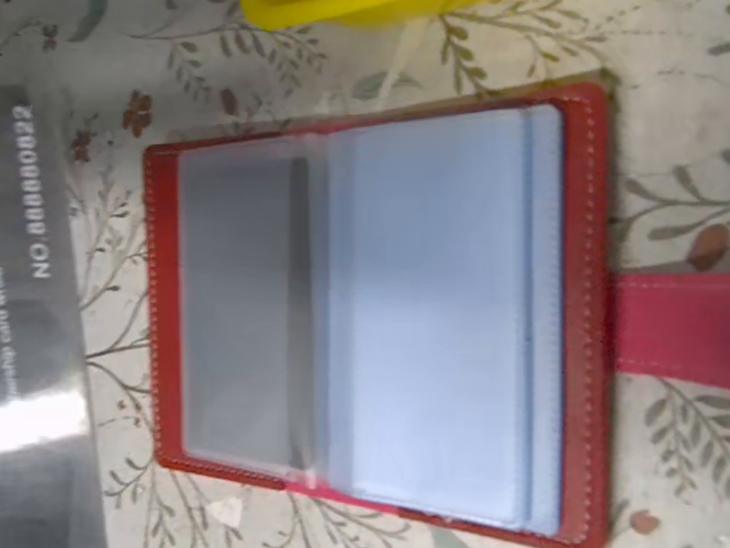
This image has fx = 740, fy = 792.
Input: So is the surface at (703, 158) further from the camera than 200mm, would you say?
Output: No
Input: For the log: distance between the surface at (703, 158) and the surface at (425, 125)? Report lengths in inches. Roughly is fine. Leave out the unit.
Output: 3
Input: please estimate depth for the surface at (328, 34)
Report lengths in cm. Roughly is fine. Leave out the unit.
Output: 23
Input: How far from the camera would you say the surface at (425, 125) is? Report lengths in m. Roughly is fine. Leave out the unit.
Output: 0.19
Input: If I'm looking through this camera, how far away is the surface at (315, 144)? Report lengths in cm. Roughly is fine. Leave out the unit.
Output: 22
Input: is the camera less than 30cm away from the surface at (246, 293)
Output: Yes
